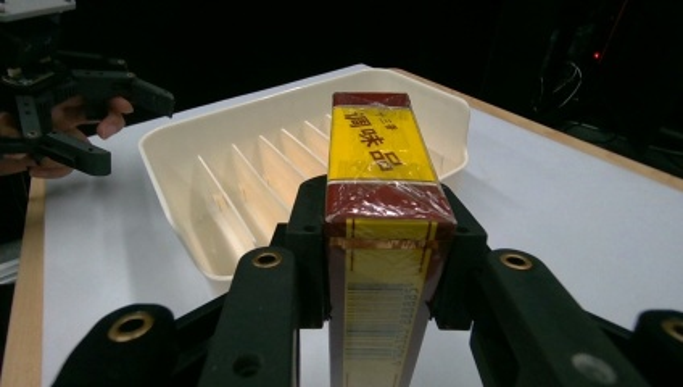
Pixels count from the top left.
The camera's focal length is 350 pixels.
Seen from the camera, of pixel (45, 36) and pixel (73, 187) the further one is pixel (73, 187).
Seen from the camera, pixel (231, 253) lies at a depth of 28.1 centimetres.
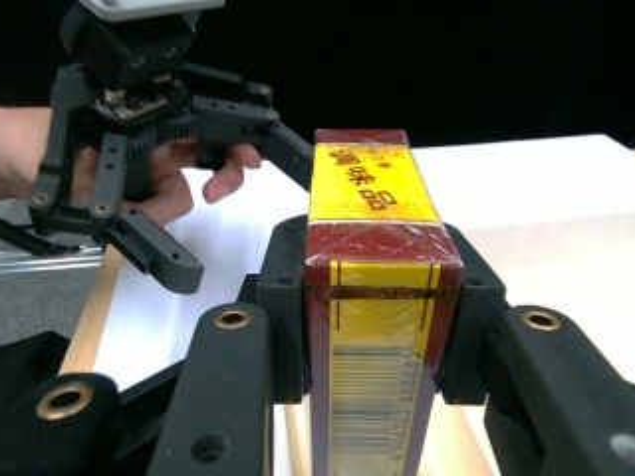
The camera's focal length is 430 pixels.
Seen from the camera, of pixel (558, 389) and pixel (584, 169) the further one is pixel (584, 169).
Seen from the camera, pixel (120, 342) lies at a depth of 26.2 centimetres.
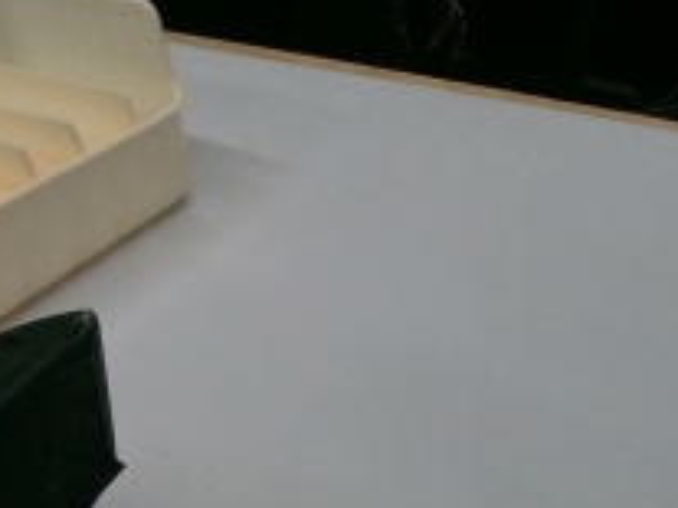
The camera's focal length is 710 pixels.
Seen from the camera, of pixel (659, 391) and pixel (244, 332) the further one is pixel (244, 332).
Seen from the camera, pixel (1, 181) lies at a depth of 30.5 centimetres.
